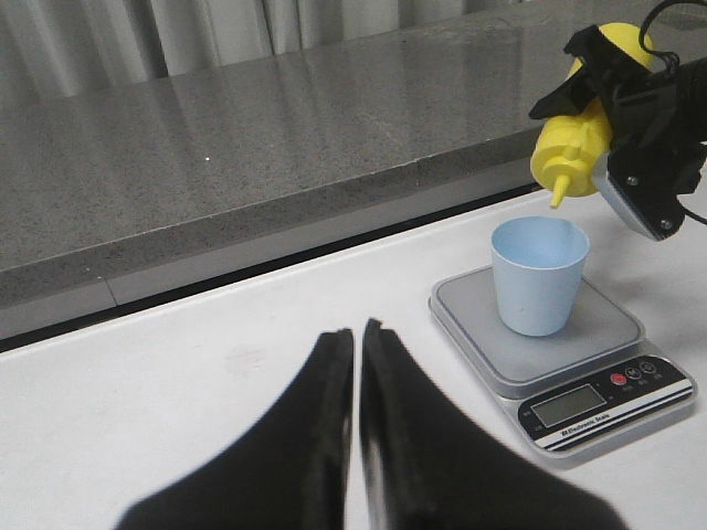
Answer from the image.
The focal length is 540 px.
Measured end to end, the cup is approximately 101mm.
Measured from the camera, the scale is 436mm away.
